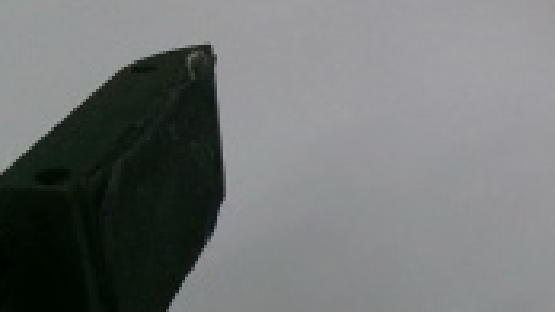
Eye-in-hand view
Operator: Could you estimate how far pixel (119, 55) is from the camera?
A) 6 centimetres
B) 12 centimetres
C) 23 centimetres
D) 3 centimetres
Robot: C
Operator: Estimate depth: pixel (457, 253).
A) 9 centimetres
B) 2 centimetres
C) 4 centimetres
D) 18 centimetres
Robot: D
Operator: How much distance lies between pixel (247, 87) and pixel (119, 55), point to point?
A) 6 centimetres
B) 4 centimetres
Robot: B
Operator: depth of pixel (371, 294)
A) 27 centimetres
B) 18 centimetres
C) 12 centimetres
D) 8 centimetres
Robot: B
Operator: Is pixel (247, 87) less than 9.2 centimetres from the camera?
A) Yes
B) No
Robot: B
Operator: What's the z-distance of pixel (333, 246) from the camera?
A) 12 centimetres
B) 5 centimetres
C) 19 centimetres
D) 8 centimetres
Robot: C
